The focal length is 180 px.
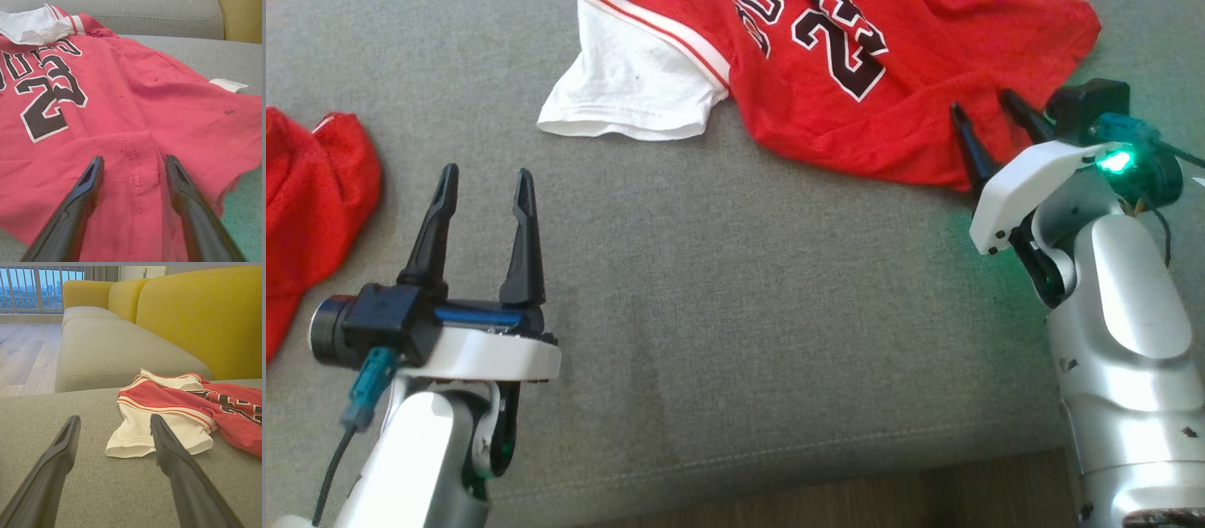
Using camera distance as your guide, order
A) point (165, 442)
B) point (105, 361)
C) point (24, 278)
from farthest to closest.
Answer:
1. point (24, 278)
2. point (105, 361)
3. point (165, 442)

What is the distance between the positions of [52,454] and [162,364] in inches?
23.23

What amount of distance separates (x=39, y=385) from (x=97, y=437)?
1062 millimetres

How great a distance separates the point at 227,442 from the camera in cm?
25.3

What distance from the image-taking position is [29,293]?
10.367ft

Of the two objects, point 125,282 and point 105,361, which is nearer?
point 105,361

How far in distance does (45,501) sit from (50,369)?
1.474m

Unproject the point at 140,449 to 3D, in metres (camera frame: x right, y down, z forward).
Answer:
(0.012, 0.065, 0.218)

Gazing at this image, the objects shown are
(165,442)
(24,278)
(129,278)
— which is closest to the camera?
(165,442)

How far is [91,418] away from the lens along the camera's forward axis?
0.920 feet

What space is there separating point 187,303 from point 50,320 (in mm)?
3159

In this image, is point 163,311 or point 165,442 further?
point 163,311

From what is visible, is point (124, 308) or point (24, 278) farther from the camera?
point (24, 278)

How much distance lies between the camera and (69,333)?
968mm

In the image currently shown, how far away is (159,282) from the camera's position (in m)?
1.191

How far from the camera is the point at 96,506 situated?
0.529ft

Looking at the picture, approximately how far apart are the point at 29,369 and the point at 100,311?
0.987 m

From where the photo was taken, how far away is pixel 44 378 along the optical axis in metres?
1.226

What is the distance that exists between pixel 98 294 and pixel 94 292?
0.212 ft

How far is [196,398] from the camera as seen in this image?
29.1 centimetres

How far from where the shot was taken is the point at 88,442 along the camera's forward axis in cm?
23.0

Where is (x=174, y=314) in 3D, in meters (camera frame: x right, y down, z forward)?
(0.229, -0.435, 0.978)

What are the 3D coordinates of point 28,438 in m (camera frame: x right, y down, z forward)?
(-0.142, 0.057, 0.230)
